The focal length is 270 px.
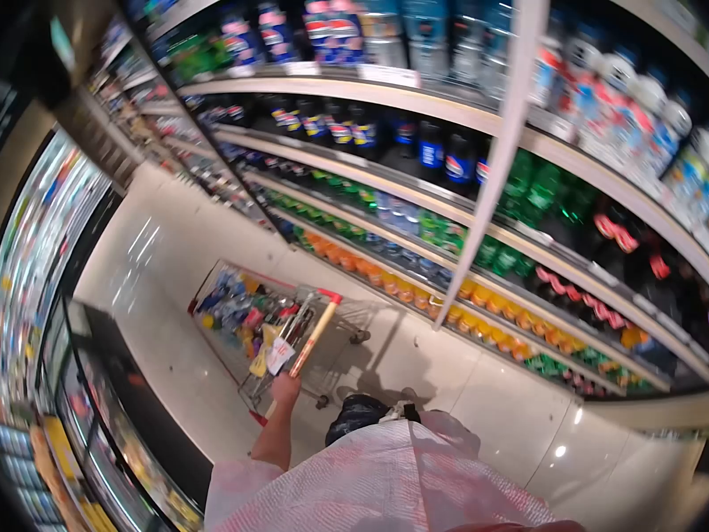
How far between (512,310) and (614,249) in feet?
2.166

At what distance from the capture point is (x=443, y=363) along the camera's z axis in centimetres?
161.2

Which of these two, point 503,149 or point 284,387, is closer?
point 503,149

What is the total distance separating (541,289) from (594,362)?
0.631m

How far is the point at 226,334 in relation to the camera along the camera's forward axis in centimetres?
117.5

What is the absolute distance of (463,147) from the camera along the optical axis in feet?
1.640

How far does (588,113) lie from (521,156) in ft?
0.591

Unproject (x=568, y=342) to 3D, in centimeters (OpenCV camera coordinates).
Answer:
(90.5, 32.5, 85.9)

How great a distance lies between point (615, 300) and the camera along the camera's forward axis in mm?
499

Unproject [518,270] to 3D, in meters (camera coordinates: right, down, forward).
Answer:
(0.548, 0.016, 0.797)

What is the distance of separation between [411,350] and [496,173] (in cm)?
144.3

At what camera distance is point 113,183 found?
11.394 feet

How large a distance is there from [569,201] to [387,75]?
0.512 meters

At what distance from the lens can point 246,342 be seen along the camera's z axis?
4.229 ft

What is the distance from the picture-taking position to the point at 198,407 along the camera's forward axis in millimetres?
1616

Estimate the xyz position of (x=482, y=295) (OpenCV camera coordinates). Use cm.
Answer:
(54.7, 12.8, 107.1)

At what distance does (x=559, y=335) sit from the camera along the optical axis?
888 mm

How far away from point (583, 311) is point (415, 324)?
1143mm

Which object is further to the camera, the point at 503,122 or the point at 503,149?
the point at 503,149

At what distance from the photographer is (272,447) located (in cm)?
44.7
